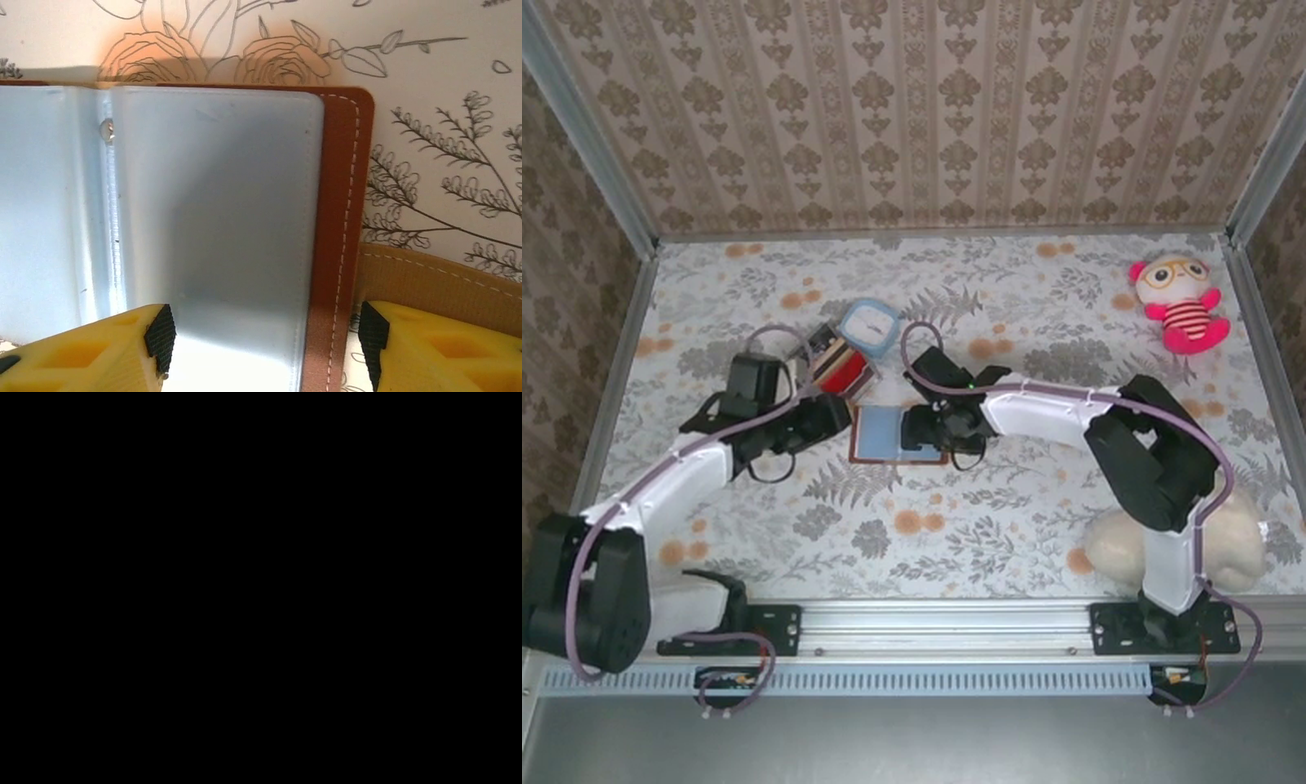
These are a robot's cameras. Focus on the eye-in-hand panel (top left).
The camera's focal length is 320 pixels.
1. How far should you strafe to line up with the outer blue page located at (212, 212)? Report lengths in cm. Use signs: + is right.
-1.5
